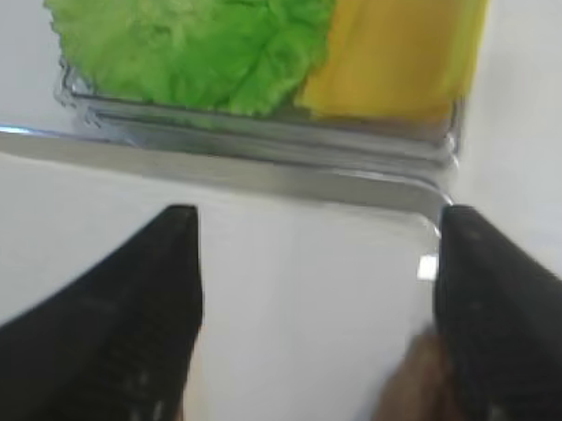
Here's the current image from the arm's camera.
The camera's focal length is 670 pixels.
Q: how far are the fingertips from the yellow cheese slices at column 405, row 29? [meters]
The gap between the jaw tips and the yellow cheese slices at column 405, row 29 is about 0.21 meters.

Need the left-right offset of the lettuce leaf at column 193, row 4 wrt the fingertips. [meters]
In the left-right direction, the lettuce leaf at column 193, row 4 is displaced from the claw by 0.07 meters to the left.

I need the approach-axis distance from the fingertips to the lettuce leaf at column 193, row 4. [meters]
Projected onto the approach axis, the distance from the fingertips to the lettuce leaf at column 193, row 4 comes to 0.25 meters.

